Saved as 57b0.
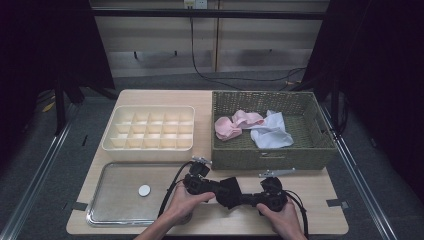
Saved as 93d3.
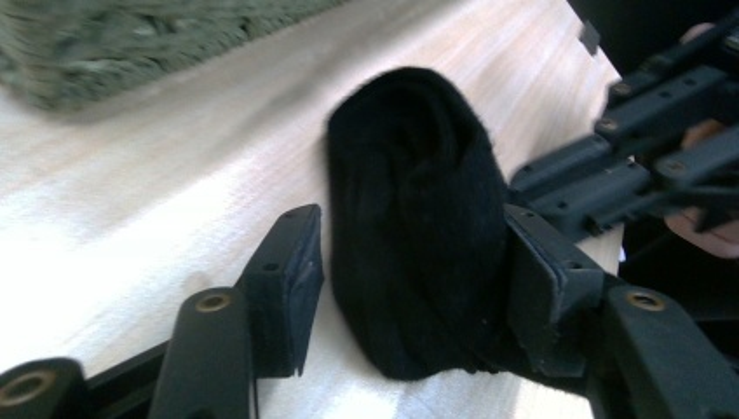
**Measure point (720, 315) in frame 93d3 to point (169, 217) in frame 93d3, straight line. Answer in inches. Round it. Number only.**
17

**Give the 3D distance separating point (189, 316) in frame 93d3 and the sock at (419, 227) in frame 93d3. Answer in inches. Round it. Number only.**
2

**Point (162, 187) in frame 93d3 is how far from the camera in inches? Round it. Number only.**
4

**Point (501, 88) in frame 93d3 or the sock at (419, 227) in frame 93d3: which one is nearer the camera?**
sock at (419, 227) in frame 93d3

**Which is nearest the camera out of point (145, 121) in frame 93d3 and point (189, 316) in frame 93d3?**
point (189, 316) in frame 93d3

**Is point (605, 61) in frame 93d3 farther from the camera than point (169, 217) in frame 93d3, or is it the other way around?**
point (605, 61) in frame 93d3

